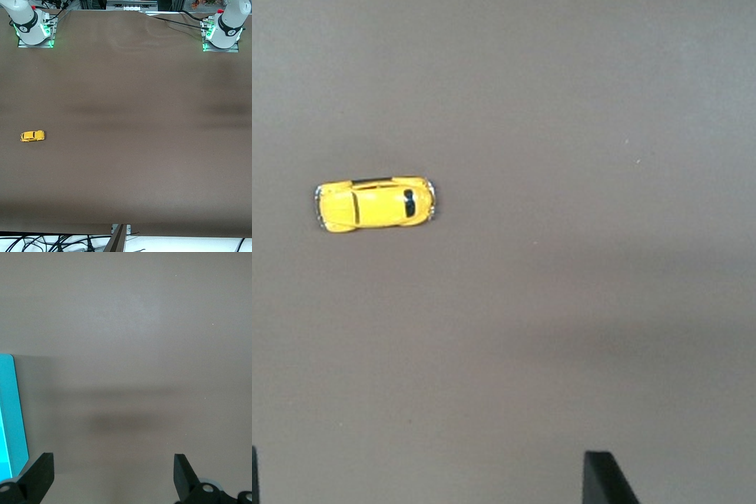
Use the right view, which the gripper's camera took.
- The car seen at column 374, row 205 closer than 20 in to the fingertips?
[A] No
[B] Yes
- B
